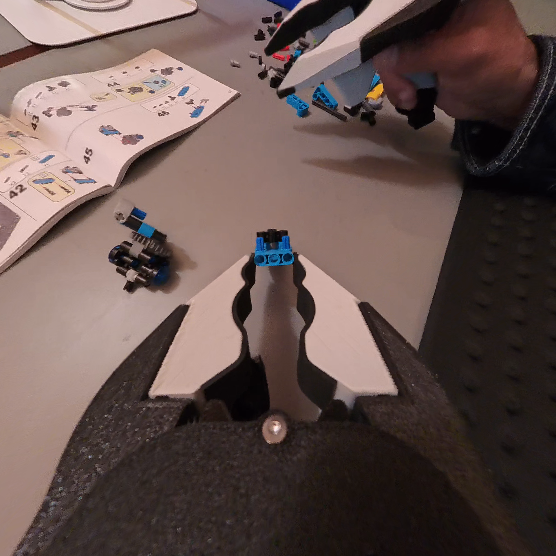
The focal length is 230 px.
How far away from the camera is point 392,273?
7.89 inches

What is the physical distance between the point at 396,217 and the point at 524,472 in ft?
0.635

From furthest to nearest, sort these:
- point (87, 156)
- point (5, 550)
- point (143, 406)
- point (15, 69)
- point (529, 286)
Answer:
point (15, 69)
point (87, 156)
point (529, 286)
point (5, 550)
point (143, 406)

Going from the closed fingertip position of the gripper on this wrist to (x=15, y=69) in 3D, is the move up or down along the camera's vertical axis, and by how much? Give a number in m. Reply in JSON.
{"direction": "up", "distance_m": 0.203}

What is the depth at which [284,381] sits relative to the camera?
0.157m

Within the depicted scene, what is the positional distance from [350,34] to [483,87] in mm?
119

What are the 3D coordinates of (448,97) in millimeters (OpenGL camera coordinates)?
(149, 157, -203)

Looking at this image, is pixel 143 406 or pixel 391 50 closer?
pixel 143 406

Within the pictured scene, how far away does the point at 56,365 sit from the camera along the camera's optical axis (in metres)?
0.144

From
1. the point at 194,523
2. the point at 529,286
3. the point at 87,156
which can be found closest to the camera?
the point at 194,523

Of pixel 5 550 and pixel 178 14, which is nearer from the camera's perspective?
pixel 5 550

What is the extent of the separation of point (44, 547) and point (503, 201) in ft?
1.098

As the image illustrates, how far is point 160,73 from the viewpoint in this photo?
0.268 m

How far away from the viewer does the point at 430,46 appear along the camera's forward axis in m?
0.170

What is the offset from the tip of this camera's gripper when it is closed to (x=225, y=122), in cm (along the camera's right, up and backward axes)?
(-5.7, 15.3, -9.8)

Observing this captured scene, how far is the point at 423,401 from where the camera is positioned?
61mm

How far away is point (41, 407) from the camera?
135 mm

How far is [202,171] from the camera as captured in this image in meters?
0.221

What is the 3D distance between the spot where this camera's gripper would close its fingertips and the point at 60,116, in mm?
235

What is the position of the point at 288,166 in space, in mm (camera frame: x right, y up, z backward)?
(11, 113, -237)

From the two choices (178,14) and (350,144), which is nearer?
(350,144)

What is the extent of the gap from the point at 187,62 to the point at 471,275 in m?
0.386

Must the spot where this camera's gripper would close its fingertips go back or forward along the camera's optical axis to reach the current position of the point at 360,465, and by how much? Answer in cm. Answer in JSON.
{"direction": "back", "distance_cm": 10.6}

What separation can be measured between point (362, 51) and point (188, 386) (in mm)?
225

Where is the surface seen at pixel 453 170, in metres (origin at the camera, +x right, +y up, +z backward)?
(0.200, 0.122, -0.265)

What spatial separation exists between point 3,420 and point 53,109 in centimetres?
24.5

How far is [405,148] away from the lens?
0.270m
